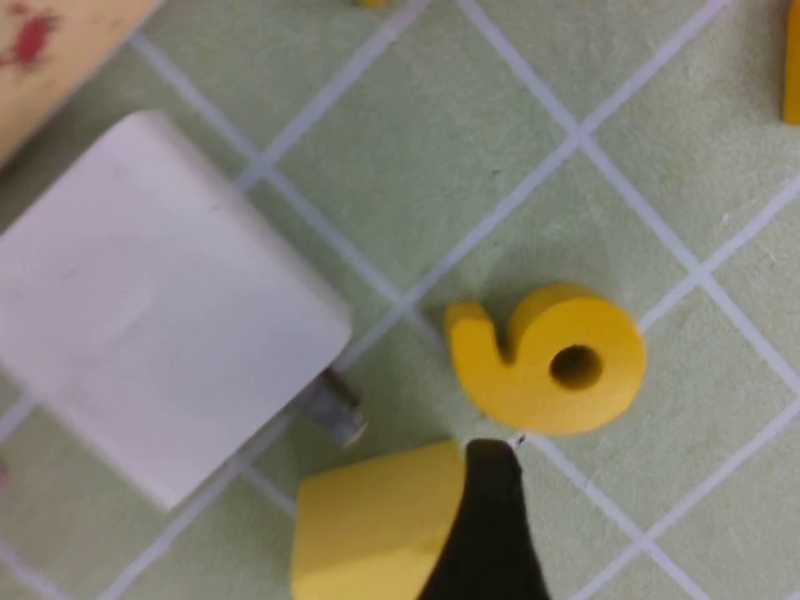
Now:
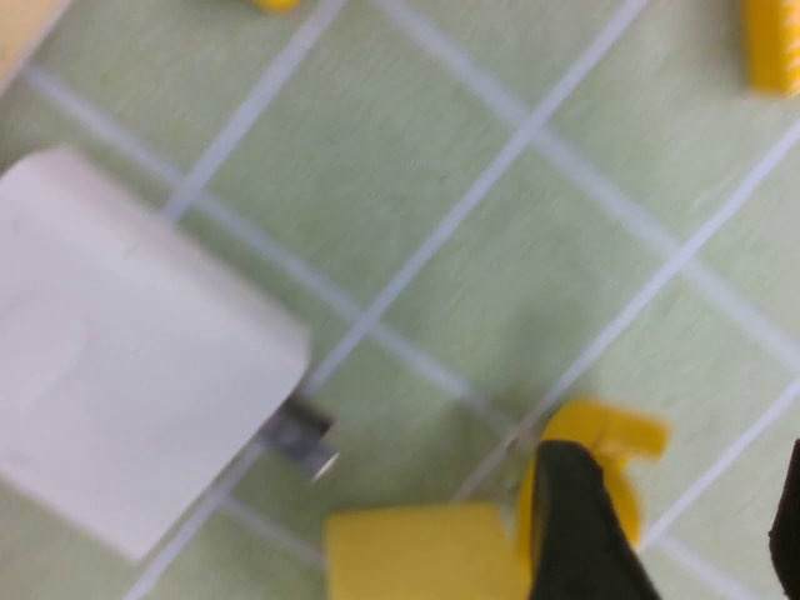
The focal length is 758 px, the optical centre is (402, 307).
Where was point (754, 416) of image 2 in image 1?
[750, 431]
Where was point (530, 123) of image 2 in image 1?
[578, 133]
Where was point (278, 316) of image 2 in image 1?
[330, 287]
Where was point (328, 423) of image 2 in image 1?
[357, 398]
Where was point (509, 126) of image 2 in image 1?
[559, 134]
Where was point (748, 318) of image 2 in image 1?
[754, 337]
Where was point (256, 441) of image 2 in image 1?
[286, 410]
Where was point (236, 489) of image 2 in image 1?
[261, 454]
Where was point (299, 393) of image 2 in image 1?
[334, 367]
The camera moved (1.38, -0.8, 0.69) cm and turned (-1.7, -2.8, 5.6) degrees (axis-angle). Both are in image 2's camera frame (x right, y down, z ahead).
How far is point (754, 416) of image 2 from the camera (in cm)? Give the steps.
In image 1: (750, 431)
Lens distortion: small
Without the rotation = (750, 431) rotated by (1.7, 2.8, -5.6) degrees = (804, 374)
Parallax in x = 804 - 754 = 50 px
Pixels from centre = 804 - 402 = 402 px
Depth = (focal length * move right - pixels from centre * move ahead) / parallax = (758 * 1.38 - 402 * 0.69) / 50 = (1046.04 - 277.38) / 50 = 768.66 / 50 = 15.4 cm
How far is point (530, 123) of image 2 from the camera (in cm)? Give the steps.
In image 1: (578, 133)
Lens distortion: small
Without the rotation = (578, 133) rotated by (1.7, 2.8, -5.6) degrees = (600, 88)
Parallax in x = 600 - 530 = 70 px
Pixels from centre = 600 - 402 = 198 px
Depth = (focal length * move right - pixels from centre * move ahead) / parallax = (758 * 1.38 - 198 * 0.69) / 70 = (1046.04 - 136.62) / 70 = 909.42 / 70 = 13.0 cm
